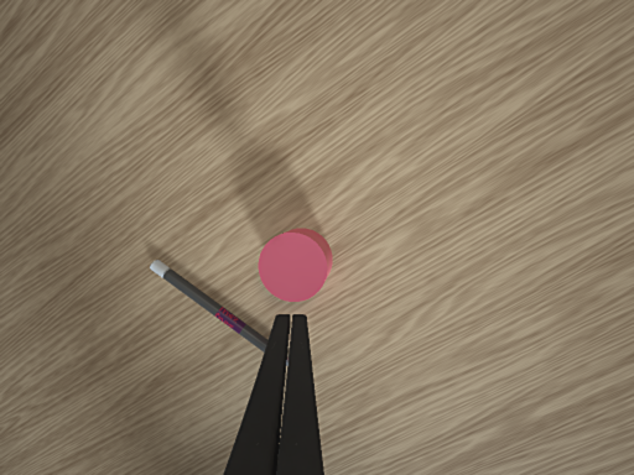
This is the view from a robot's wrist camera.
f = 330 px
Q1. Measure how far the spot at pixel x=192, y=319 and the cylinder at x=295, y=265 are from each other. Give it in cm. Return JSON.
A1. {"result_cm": 9.0}

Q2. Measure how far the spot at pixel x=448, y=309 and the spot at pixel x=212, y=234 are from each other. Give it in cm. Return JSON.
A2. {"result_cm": 14.8}

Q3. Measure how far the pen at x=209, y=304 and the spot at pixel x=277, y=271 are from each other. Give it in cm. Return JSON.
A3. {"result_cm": 5.9}

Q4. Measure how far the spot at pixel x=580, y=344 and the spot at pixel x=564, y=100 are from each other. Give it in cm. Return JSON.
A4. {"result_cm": 12.9}

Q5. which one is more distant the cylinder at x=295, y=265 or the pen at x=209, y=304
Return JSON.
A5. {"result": "pen"}

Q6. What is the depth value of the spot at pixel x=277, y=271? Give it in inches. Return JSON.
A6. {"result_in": 6.8}

